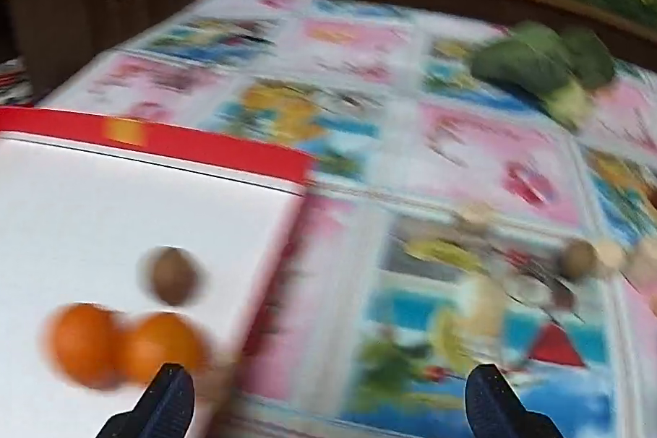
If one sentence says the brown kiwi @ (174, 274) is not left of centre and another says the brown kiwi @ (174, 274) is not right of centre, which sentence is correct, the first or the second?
The second
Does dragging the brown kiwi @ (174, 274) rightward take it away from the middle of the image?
No
